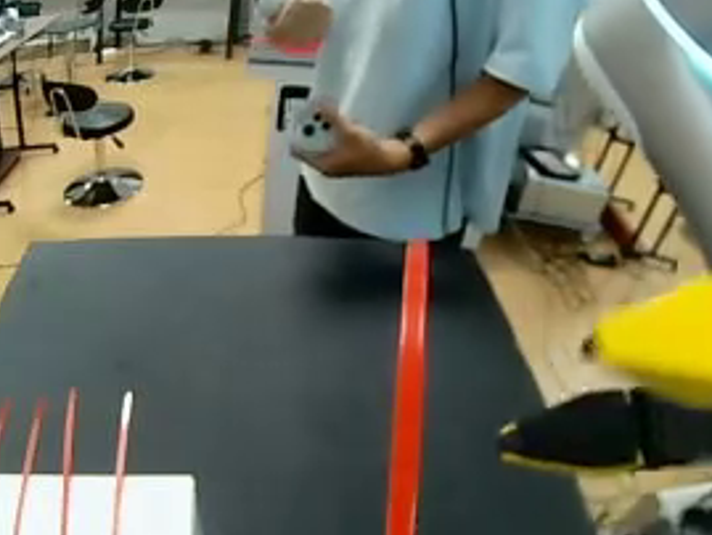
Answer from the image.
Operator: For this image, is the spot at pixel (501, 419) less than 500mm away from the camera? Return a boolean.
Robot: false
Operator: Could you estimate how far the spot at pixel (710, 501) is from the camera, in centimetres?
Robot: 99.3cm
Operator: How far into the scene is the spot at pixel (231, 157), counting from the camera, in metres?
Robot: 2.758m
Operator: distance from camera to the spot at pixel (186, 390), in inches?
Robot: 22.6in
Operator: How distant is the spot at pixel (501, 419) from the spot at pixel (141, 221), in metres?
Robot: 1.983m
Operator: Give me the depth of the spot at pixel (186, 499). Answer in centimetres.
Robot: 35.8cm
